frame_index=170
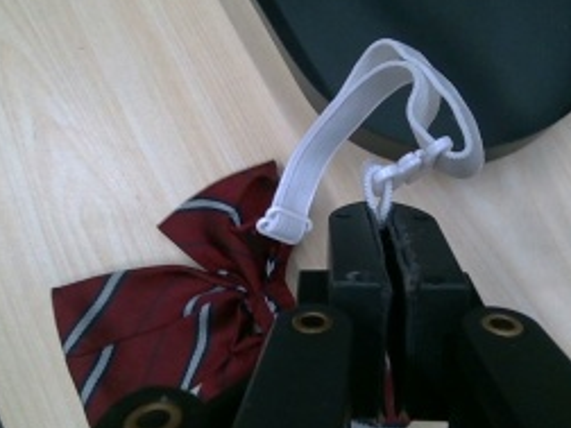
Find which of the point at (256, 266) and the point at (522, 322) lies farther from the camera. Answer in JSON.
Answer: {"result": "point at (256, 266)"}
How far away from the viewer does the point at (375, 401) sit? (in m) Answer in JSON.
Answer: {"result_m": 0.077}
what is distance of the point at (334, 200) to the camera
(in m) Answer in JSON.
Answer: {"result_m": 0.224}
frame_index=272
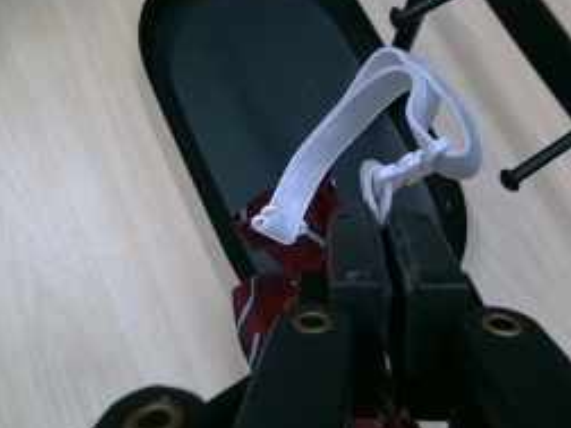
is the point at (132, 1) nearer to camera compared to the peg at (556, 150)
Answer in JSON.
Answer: {"result": false}
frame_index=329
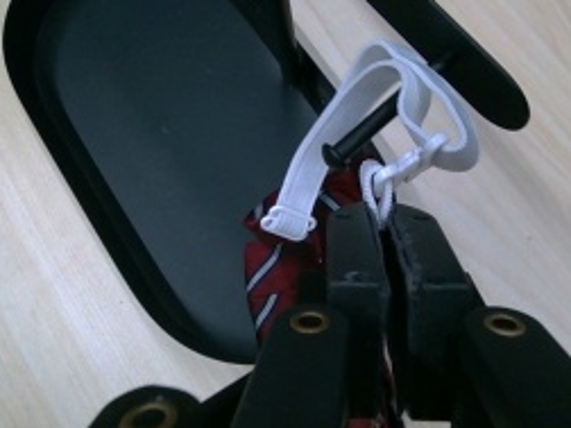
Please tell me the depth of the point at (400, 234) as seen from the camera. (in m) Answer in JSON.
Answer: {"result_m": 0.095}
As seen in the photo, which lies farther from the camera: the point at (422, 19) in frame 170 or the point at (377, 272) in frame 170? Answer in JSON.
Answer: {"result": "point at (422, 19) in frame 170"}
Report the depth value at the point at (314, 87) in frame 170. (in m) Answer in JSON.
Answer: {"result_m": 0.209}
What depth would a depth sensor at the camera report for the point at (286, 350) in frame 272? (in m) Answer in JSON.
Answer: {"result_m": 0.065}
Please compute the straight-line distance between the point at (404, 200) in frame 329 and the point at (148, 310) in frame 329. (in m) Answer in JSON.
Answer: {"result_m": 0.165}
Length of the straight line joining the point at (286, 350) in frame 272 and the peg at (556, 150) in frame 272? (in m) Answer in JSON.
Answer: {"result_m": 0.135}
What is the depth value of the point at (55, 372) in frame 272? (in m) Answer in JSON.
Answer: {"result_m": 0.316}
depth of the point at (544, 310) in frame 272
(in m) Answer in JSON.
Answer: {"result_m": 0.319}
